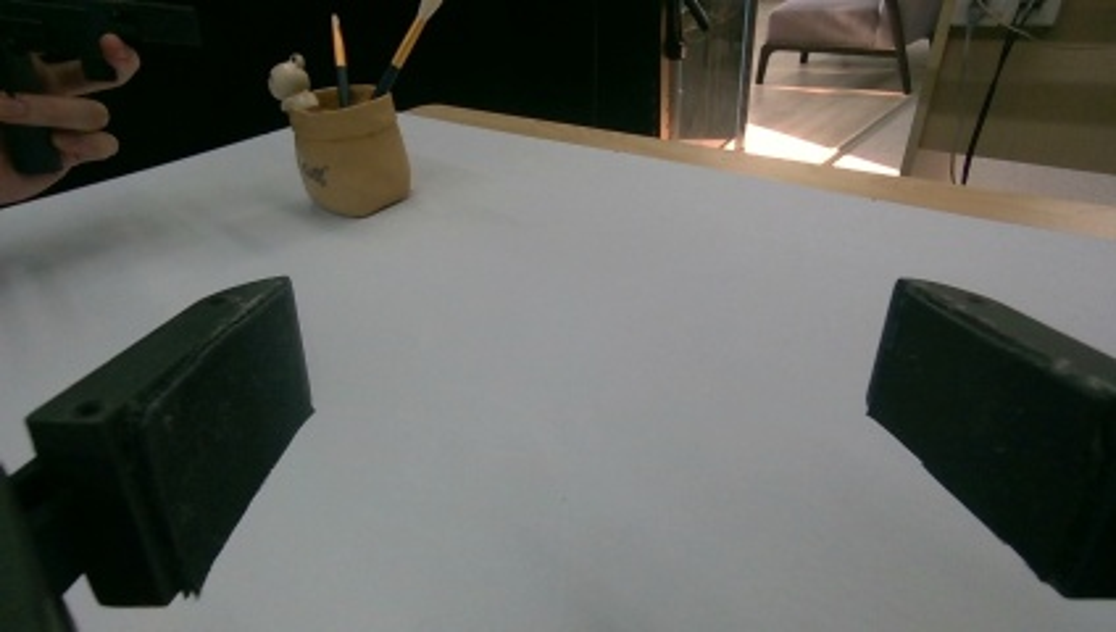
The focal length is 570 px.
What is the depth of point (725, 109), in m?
1.929
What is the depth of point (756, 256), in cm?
31.1
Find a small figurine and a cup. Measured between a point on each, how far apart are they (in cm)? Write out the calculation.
Small figurine: at (288, 80), depth ≈ 38.6 cm
Cup: at (354, 167), depth ≈ 39.2 cm
Difference across the image ≈ 7.2 cm
Depth difference = 39.2 − 38.6 = 0.6 cm
Straight-line distance = √(difference across the image² + depth difference²) = √(7.2² + 0.6²) = 7.2 cm
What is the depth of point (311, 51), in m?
1.220
